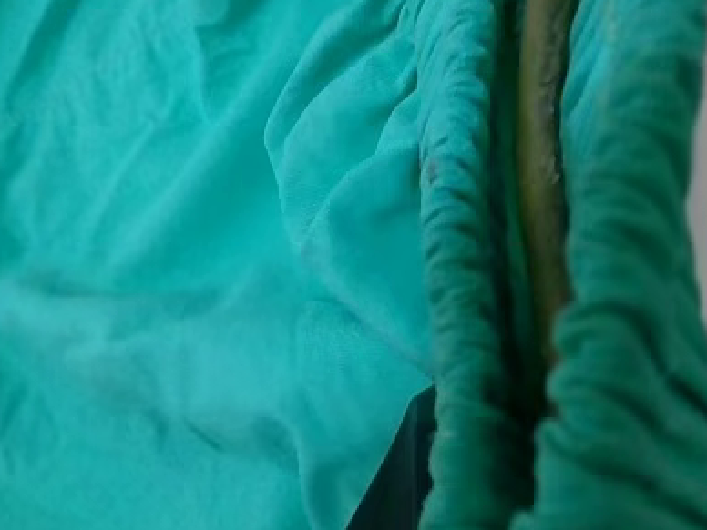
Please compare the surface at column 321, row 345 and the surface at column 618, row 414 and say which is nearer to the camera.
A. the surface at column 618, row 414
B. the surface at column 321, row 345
A

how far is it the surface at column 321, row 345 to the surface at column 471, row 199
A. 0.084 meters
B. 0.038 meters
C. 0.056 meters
C

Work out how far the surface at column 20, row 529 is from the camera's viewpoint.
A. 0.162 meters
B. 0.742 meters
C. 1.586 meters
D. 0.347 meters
A

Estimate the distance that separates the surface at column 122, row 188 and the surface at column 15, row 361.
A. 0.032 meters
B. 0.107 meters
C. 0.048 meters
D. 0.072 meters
C

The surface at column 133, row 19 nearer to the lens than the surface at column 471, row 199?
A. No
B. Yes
A

